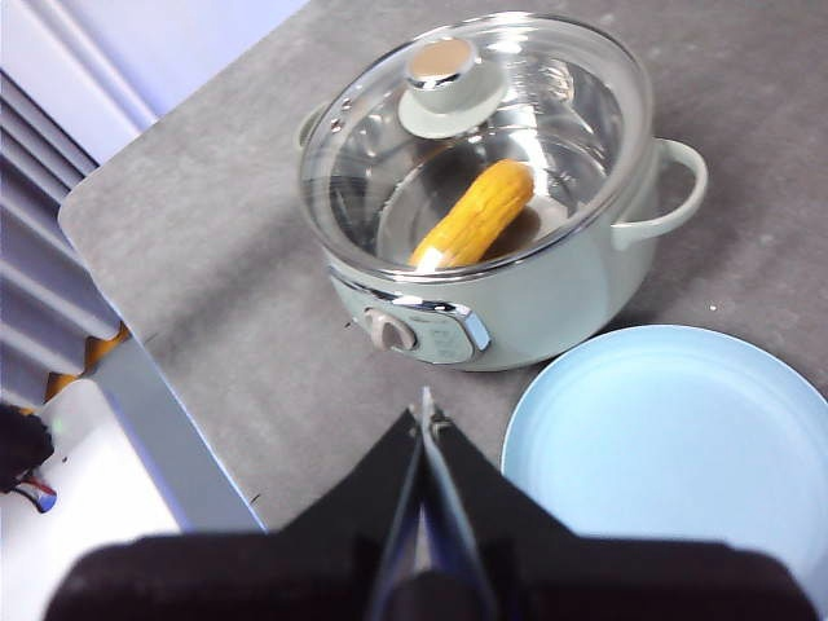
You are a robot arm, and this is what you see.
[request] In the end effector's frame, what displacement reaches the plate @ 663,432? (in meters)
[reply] That's 0.154 meters right, 0.139 meters down and 0.207 meters forward.
